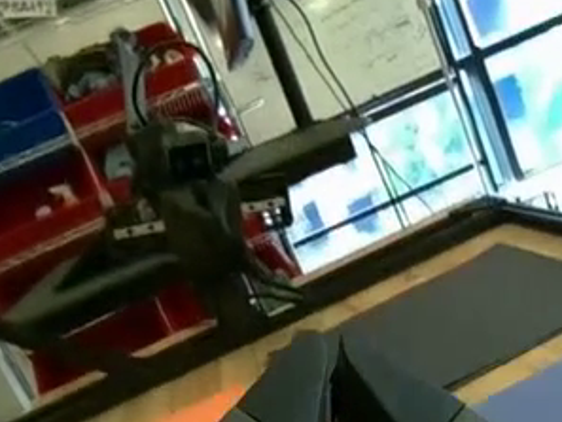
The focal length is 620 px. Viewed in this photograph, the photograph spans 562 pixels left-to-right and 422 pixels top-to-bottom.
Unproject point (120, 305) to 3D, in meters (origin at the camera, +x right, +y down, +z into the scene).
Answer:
(-0.285, 0.168, 1.076)

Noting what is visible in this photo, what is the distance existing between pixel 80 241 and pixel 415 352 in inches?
75.40

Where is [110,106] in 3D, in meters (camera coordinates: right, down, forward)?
(-0.656, -0.397, 2.391)

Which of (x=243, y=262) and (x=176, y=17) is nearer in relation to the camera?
(x=243, y=262)

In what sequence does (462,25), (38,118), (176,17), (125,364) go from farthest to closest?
(462,25), (176,17), (38,118), (125,364)

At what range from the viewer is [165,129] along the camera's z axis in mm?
647

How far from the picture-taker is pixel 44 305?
1.077 metres

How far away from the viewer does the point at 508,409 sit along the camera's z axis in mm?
421

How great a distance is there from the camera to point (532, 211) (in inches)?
29.71

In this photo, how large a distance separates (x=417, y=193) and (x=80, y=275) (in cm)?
278.7

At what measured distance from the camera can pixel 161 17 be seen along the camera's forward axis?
2730 mm

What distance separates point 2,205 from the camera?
2314 mm

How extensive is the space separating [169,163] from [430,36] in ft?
10.698

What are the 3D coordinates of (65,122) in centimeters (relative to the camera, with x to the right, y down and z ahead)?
(-80.9, -33.0, 231.9)

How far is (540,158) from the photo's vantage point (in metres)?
3.778

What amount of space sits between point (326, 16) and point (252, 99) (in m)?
0.731

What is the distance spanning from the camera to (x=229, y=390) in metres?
0.640

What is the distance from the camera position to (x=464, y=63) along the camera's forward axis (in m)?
3.640

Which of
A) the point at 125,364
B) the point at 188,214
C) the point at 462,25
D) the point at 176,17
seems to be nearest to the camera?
the point at 188,214

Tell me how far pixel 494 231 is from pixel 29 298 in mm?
854

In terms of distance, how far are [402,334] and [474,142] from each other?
3318mm

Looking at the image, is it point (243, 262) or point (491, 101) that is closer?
point (243, 262)

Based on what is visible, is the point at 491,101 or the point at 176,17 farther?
the point at 491,101
